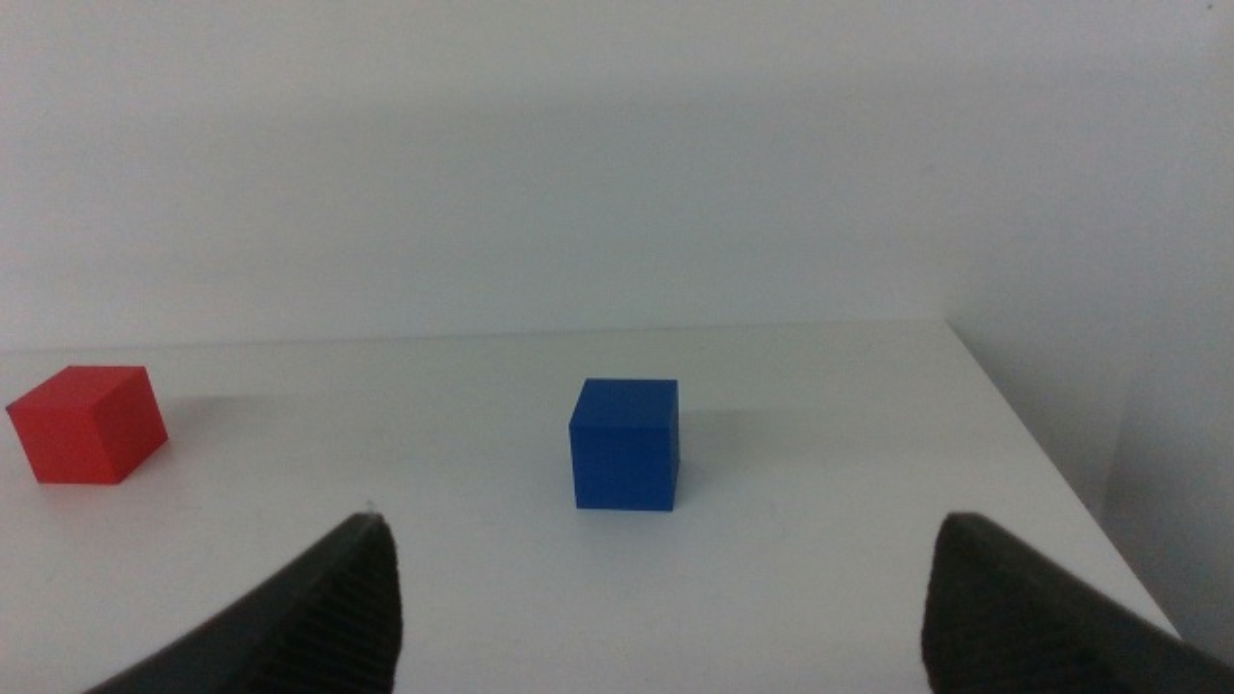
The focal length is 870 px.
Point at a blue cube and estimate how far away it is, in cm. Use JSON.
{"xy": [625, 442], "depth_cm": 42.6}
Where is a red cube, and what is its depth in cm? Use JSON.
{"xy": [85, 423], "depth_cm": 48.6}
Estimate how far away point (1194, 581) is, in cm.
57.5
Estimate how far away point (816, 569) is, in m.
0.399
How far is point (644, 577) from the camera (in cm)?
40.0
